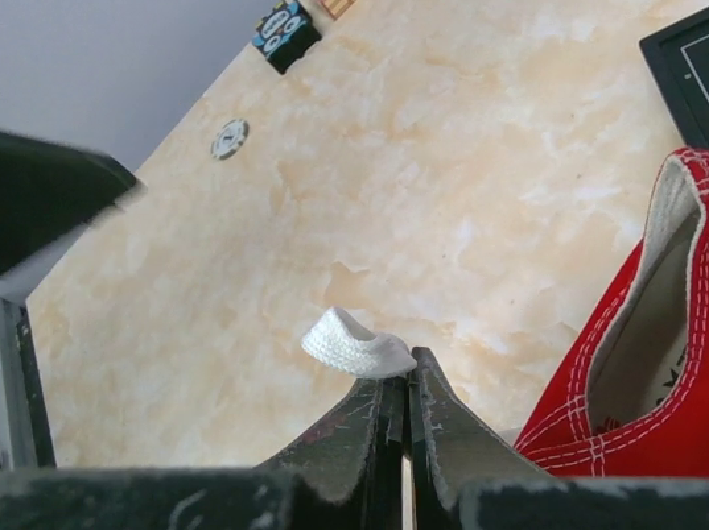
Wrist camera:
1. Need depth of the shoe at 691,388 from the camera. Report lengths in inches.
Approx. 6.0 inches.
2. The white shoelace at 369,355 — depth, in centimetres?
Approx. 11.0 centimetres.
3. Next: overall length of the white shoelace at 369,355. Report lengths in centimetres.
Approx. 2.2 centimetres.
